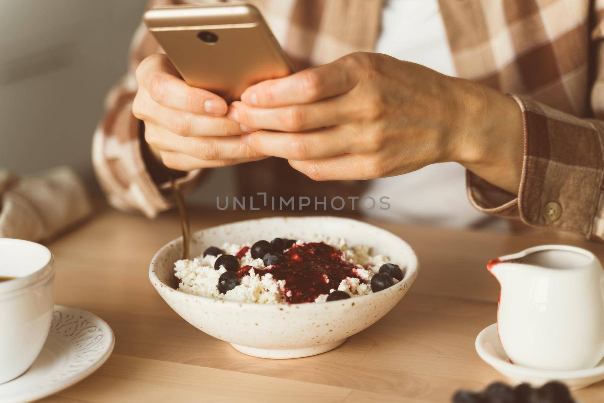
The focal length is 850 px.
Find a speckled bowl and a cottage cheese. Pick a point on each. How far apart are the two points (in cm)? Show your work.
Speckled bowl: at (285, 318), depth ≈ 52.4 cm
Cottage cheese: at (266, 285), depth ≈ 55.7 cm
Gap in the image plane ≈ 2.1 cm
Depth gap = 55.7 - 52.4 = 3.3 cm
Distance = √(gap in the image plane² + depth gap²) = √(2.1² + 3.3²) = 3.9 cm
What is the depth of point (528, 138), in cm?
64.8
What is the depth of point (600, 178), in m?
0.678
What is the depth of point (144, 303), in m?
0.660
